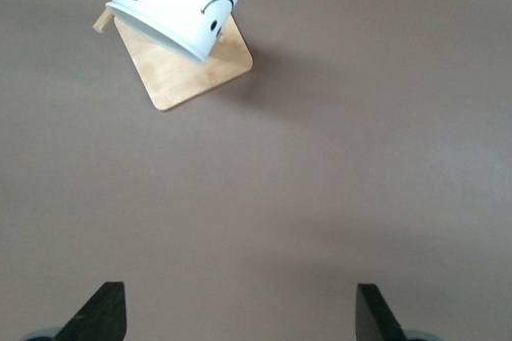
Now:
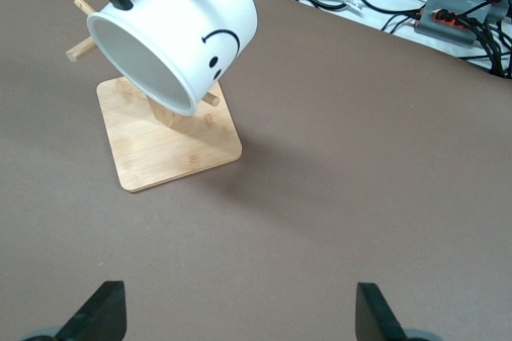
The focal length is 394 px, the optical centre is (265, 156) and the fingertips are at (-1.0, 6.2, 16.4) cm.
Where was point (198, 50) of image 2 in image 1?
[199, 20]
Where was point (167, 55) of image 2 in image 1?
[175, 32]
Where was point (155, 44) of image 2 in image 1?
[164, 25]
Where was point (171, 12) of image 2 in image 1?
out of view
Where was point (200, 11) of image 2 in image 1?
out of view
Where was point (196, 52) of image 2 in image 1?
[198, 22]
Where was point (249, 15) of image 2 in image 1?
out of view
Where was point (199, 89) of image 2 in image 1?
[205, 50]
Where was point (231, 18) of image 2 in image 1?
out of view
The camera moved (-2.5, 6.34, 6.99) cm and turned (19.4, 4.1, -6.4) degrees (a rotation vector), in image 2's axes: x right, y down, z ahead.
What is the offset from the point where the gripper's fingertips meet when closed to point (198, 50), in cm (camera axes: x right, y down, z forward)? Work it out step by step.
Same point in image 1: (199, 20)
Lens distortion: small
With the camera's turn undone = (199, 20) rotated by (-19.4, -4.1, 6.4) degrees = (182, 150)
Shift in y = 150 - 50 = 100 px
Pixels from centre = 150 - 156 = -6 px
Depth = (focal length * move down - pixels from centre * move ahead) / shift = (394 * 6.34 - (-6) * 6.99) / 100 = (2497.96 - (-41.94)) / 100 = 2539.9 / 100 = 25.4 cm
Right of the camera = (x - centre x) * depth / focal length = (198 - 265) * 25.4 / 394 = -4.3 cm
Down from the camera = (y - centre y) * depth / focal length = (50 - 156) * 25.4 / 394 = -6.8 cm
Offset = (right, down, depth) - fingertips = (-4.3, -6.8, 25.4) - (-1.0, 6.2, 16.4) = (-3.3, -13.0, 9.0) cm
Between the fingers? no
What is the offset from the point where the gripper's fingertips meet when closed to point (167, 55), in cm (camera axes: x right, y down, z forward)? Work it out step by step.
Same point in image 1: (175, 32)
Lens distortion: small
With the camera's turn undone = (175, 32) rotated by (-19.4, -4.1, 6.4) degrees = (157, 158)
Shift in y = 158 - 55 = 103 px
Pixels from centre = 158 - 156 = 2 px
Depth = (focal length * move down - pixels from centre * move ahead) / shift = (394 * 6.34 - 2 * 6.99) / 103 = (2497.96 - 13.98) / 103 = 2483.98 / 103 = 24.1 cm
Right of the camera = (x - centre x) * depth / focal length = (167 - 265) * 24.1 / 394 = -6.0 cm
Down from the camera = (y - centre y) * depth / focal length = (55 - 156) * 24.1 / 394 = -6.2 cm
Offset = (right, down, depth) - fingertips = (-6.0, -6.2, 24.1) - (-1.0, 6.2, 16.4) = (-5.0, -12.4, 7.7) cm
Between the fingers? no
